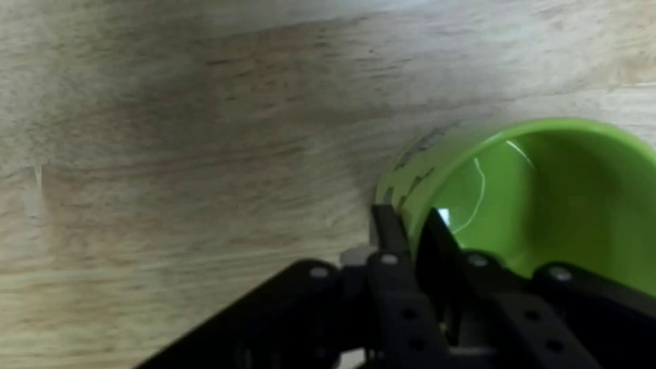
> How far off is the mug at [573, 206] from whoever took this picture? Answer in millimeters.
208 mm.
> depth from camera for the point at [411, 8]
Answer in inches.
9.5 in.
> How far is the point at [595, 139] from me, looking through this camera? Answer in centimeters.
16.5 cm.
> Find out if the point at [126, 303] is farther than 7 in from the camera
Yes.
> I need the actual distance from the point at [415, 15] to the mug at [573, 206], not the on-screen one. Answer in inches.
4.5 in.
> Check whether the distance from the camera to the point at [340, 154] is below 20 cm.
No.
